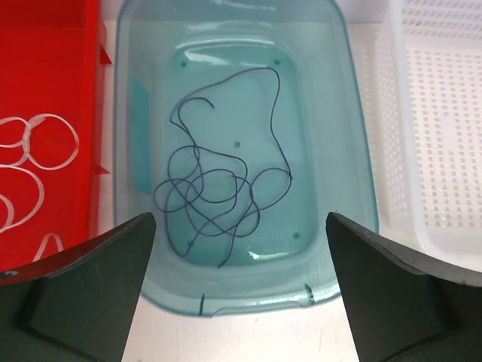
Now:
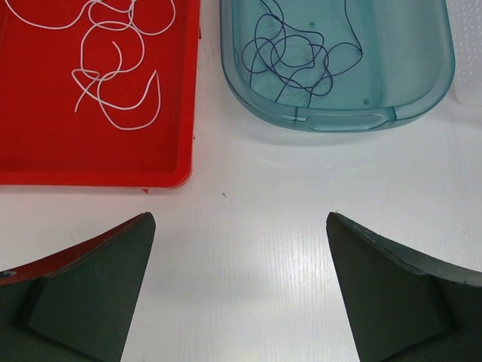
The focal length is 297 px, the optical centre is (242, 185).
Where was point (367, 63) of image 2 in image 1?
[297, 191]
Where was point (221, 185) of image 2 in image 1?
[134, 353]
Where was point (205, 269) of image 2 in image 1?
out of view
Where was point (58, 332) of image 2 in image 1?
on the gripper
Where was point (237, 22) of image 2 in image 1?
[148, 155]
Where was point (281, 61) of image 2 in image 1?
[200, 197]
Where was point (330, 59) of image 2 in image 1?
[257, 189]
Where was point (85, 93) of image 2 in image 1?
out of view
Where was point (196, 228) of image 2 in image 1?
out of view
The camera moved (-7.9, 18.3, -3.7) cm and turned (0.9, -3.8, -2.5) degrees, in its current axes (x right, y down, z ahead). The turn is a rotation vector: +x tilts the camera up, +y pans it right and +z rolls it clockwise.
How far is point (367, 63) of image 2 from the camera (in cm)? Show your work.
Same point in image 1: (297, 191)
Lens distortion: small
With the camera's turn undone = (297, 191) rotated by (-0.9, 3.8, 2.5) degrees = (317, 199)
Parallax in y = 199 - 63 = 136 px
Pixels from centre = 199 - 185 = 14 px
Depth = (focal length * move down - pixels from centre * move ahead) / parallax = (297 * 18.3 - 14 * (-3.7)) / 136 = (5435.1 - (-51.8)) / 136 = 5486.9 / 136 = 40.3 cm
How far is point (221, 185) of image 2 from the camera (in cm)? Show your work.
Same point in image 1: (134, 353)
Lens distortion: small
With the camera's turn undone = (134, 353) rotated by (-0.9, 3.8, 2.5) degrees = (148, 351)
Parallax in y = 351 - 185 = 166 px
Pixels from centre = 351 - 185 = 166 px
Depth = (focal length * move down - pixels from centre * move ahead) / parallax = (297 * 18.3 - 166 * (-3.7)) / 166 = (5435.1 - (-614.2)) / 166 = 6049.3 / 166 = 36.4 cm
